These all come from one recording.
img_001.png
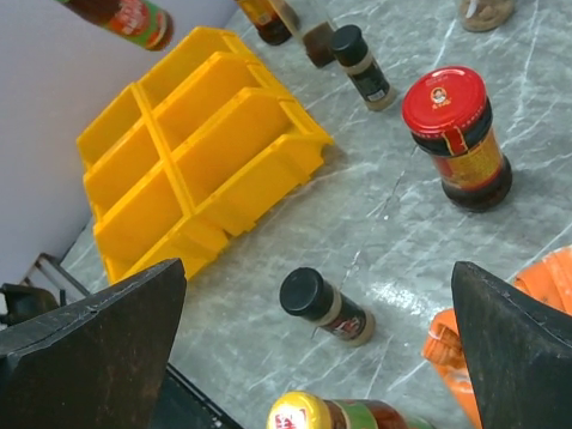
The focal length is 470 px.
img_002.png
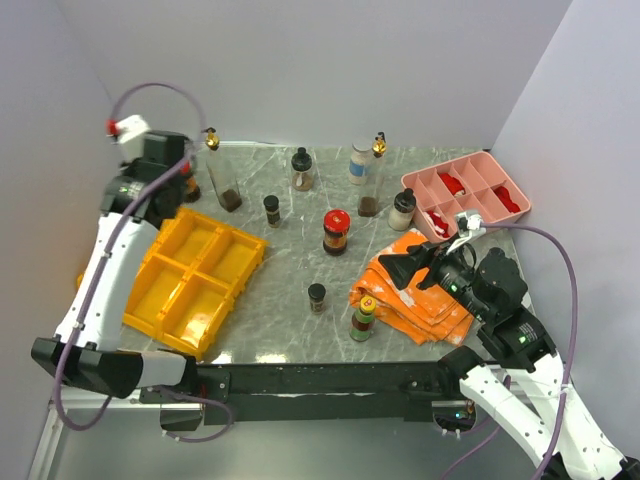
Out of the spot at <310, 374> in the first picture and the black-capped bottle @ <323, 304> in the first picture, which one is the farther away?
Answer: spot at <310, 374> in the first picture
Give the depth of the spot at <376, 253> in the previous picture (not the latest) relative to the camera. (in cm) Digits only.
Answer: 48.0
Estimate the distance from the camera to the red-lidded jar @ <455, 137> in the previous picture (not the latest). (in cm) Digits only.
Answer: 34.3
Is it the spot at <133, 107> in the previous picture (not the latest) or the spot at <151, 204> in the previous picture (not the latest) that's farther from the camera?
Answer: spot at <133, 107> in the previous picture (not the latest)
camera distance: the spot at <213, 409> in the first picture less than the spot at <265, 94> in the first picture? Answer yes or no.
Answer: yes
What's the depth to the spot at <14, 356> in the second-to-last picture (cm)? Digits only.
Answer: 7.7
